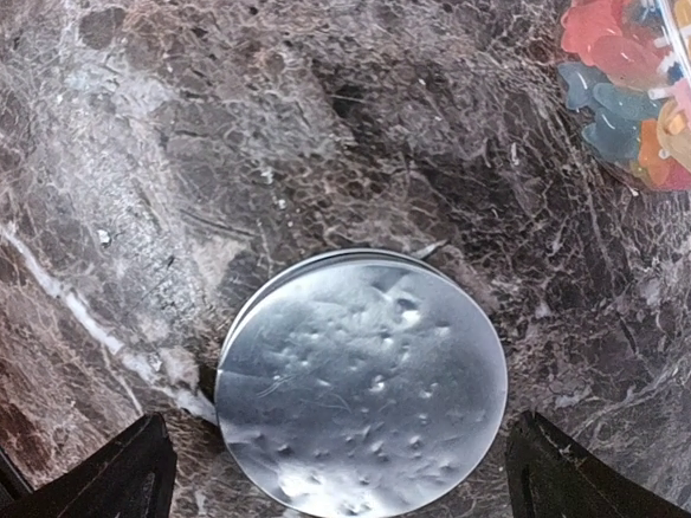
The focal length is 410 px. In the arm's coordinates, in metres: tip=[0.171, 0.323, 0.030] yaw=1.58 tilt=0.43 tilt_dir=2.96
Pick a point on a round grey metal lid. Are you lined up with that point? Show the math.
Round grey metal lid: pixel (362, 382)
Where the gripper would land: (338, 426)
Offset right in the image ≈ 0.006 m
Offset up in the image ≈ 0.013 m
Image right, in the arm's axes = (cos(yaw), sin(yaw)) = (cos(1.58), sin(1.58)) = (-0.009, 1.000)
Image up, in the arm's axes = (-sin(yaw), cos(yaw)) = (-1.000, -0.009)
Move = offset right * image right + offset up * image up = 0.006 * (-0.009, 1.000) + 0.013 * (-1.000, -0.009) = (-0.013, 0.006) m
Target = tip + move = (0.171, 0.323) + (-0.013, 0.006) = (0.158, 0.329) m
Length of the move = sqrt((-0.013)^2 + 0.006^2) = 0.014 m
Lined up (within 0.02 m)? 0.014 < 0.02, so yes
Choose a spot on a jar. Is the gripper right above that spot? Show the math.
Jar: pixel (646, 27)
Where the gripper would land: (338, 426)
Offset right in the image ≈ 0.078 m
Offset up in the image ≈ 0.105 m
Image right, in the arm's axes = (cos(yaw), sin(yaw)) = (cos(1.58), sin(1.58)) = (-0.009, 1.000)
Image up, in the arm's axes = (-sin(yaw), cos(yaw)) = (-1.000, -0.009)
Move = offset right * image right + offset up * image up = 0.078 * (-0.009, 1.000) + 0.105 * (-1.000, -0.009) = (-0.106, 0.077) m
Target = tip + move = (0.171, 0.323) + (-0.106, 0.077) = (0.065, 0.400) m
Length of the move = sqrt((-0.106)^2 + 0.077^2) = 0.131 m
Lined up (within 0.02 m)? 0.131 >= 0.02, so no
